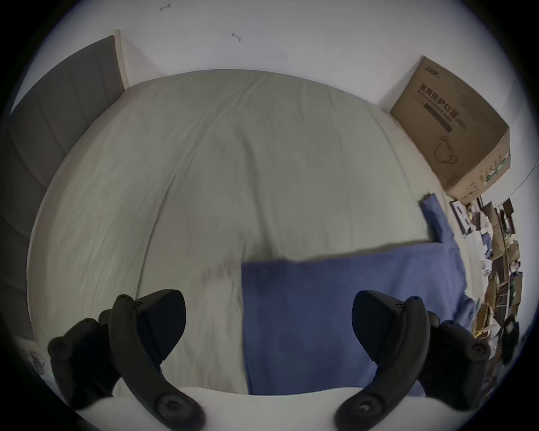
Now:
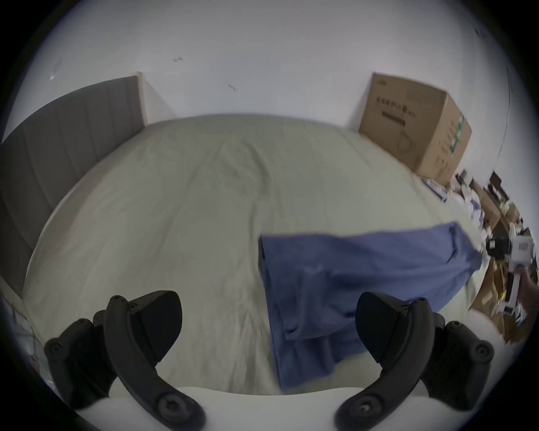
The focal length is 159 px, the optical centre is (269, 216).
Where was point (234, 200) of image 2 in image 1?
[206, 293]
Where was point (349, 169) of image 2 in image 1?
[388, 198]
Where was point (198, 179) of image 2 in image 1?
[152, 230]
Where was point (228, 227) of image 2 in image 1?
[200, 343]
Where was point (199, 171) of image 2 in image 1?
[155, 206]
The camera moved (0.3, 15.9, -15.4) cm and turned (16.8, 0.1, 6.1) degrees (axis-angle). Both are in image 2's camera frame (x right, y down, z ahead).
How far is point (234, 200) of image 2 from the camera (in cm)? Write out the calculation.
Same point in image 1: (206, 293)
Lens distortion: too large to triangulate
Depth by eye ≈ 27.4 cm
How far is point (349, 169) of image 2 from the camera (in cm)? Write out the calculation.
Same point in image 1: (388, 198)
Lens distortion: too large to triangulate
Depth by eye ≈ 42.5 cm
